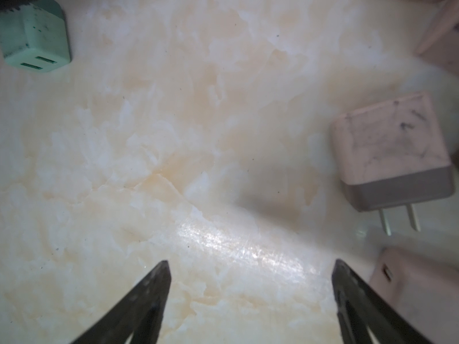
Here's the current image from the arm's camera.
Does the teal box near (30, 27) lie left or right of the jaws? Reply in plain English.

It's left for the teal box near (30, 27).

Identify whether the end effector should move up or down in the wrist image to point at the teal box near (30, 27). Reply in plain English.

That's a move up.

Quick check: fingertips to the teal box near (30, 27), along the approach axis, how far? Reply in plain English.

10.7 centimetres from the fingertips.

